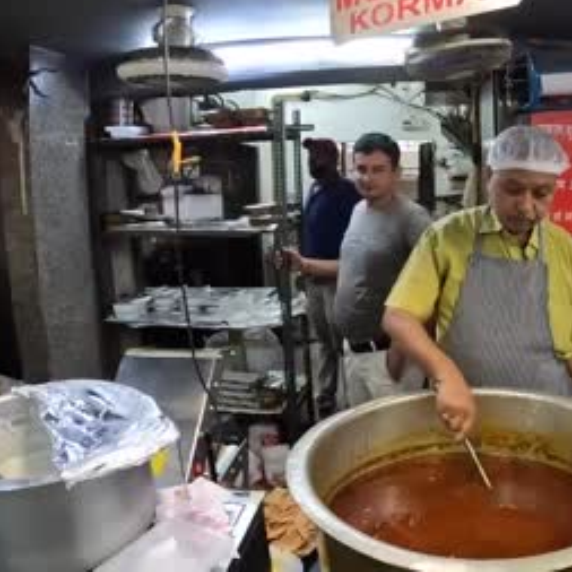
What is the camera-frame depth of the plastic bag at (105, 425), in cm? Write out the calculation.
Opposite edges: (13, 389), (164, 472)
True span across the line of sight ≈ 28.7 cm
Apparent span = √((164 - 13)² + (472 - 389)²) = 172 px
Focal length ≈ 650 px
Depth = focal length · true span / apparent span = 650 · 28.7 / 172 = 108.5 cm
